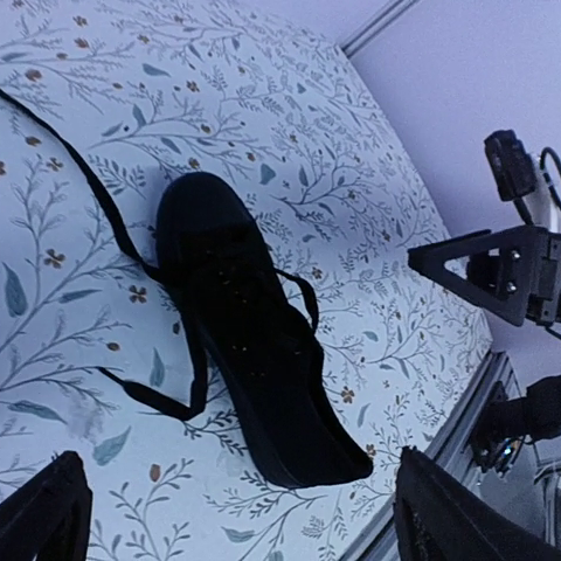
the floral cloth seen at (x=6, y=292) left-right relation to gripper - left
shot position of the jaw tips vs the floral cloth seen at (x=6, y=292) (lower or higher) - lower
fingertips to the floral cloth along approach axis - 12cm
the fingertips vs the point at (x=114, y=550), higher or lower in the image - higher
